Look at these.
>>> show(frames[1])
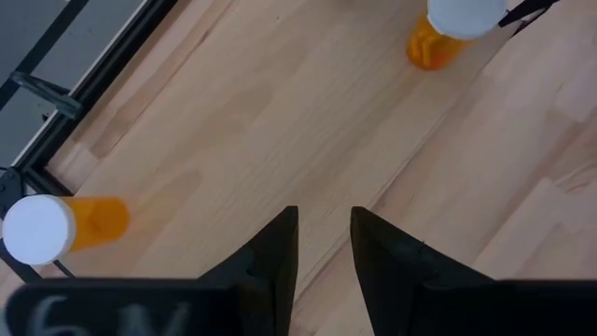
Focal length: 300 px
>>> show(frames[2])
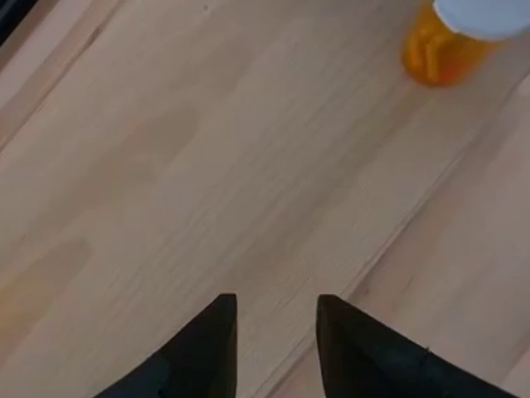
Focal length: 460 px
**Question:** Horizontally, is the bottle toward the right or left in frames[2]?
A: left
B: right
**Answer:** B: right

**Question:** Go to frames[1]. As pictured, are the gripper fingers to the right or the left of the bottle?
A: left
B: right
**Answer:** A: left

